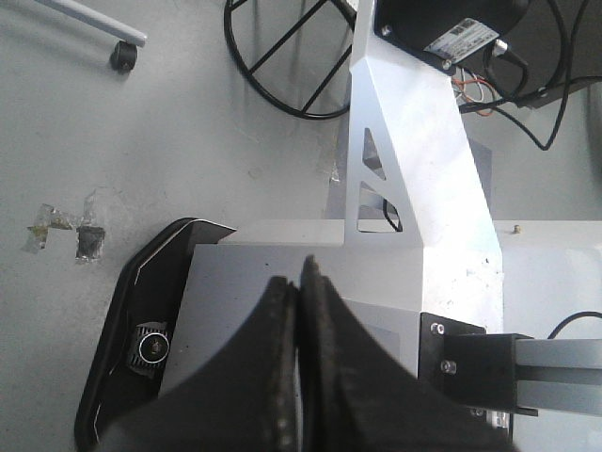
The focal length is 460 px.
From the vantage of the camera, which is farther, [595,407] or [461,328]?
[461,328]

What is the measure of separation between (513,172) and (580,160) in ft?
1.71

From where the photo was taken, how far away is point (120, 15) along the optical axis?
1.11 meters

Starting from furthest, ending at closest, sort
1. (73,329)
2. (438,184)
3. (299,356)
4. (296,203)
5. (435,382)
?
(296,203) → (73,329) → (438,184) → (435,382) → (299,356)

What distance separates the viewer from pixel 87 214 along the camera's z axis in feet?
3.15

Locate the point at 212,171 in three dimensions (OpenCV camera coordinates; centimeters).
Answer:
(-22.1, -8.2, 113.8)

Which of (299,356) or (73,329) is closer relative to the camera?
(299,356)

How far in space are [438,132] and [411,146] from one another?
33 mm

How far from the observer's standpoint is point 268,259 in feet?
2.26

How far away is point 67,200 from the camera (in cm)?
94.6

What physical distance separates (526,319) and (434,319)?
243mm

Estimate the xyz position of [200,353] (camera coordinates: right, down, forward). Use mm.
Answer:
(-159, 234, 730)

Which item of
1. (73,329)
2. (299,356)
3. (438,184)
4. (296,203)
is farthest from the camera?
(296,203)

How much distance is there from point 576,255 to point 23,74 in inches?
40.53

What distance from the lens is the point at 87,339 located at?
2.953ft

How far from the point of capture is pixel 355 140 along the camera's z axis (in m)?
0.47

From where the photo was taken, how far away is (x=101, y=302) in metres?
0.93

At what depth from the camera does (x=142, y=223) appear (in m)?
1.02

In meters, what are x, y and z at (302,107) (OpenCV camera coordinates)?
(0.002, -0.282, 1.339)

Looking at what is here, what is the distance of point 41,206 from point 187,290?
35.3 cm

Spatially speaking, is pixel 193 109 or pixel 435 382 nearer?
pixel 435 382

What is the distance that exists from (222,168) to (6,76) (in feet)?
1.58

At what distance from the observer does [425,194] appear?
470 mm
